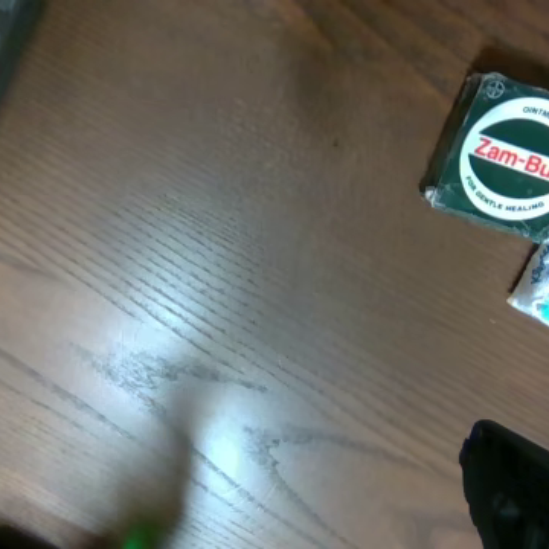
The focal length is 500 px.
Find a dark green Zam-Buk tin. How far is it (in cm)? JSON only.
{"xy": [525, 136], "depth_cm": 22.6}
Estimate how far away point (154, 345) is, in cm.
30.5
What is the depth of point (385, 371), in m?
0.29
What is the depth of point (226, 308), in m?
0.29
